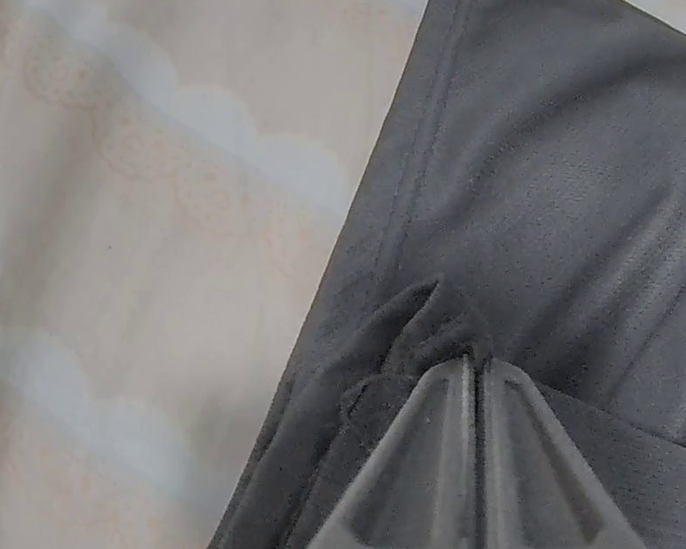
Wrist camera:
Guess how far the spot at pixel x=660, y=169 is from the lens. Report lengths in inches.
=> Estimated at 4.7 inches.
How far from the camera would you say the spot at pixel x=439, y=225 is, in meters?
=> Approximately 0.115 meters.
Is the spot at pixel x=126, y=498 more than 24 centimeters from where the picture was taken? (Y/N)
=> N
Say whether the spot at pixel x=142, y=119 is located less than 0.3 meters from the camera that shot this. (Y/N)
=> Y
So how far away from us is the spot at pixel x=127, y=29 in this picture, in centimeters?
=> 12.4 centimeters or so.
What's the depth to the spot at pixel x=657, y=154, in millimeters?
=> Looks like 121 millimeters.
